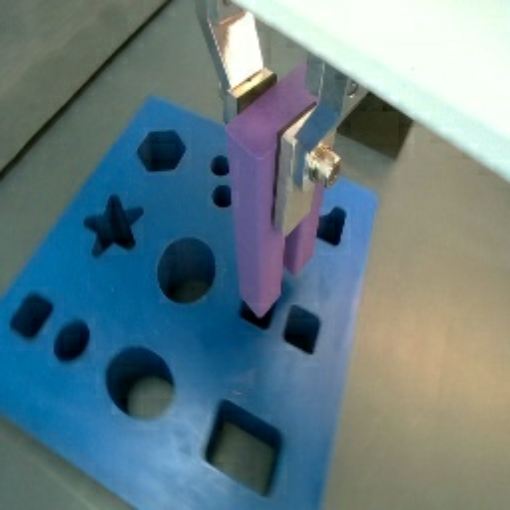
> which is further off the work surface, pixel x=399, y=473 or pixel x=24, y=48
Pixel x=24, y=48.
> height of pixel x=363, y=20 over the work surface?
~21.1 cm.
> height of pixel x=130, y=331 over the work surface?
~4.9 cm.
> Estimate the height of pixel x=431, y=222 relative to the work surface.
~0.0 cm.
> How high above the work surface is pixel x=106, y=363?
~4.9 cm.
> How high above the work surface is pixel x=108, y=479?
~4.9 cm.
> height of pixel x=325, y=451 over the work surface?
~5.0 cm.
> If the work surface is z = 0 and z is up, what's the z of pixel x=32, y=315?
~3.7 cm.
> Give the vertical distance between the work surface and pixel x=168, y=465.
~4.9 cm.
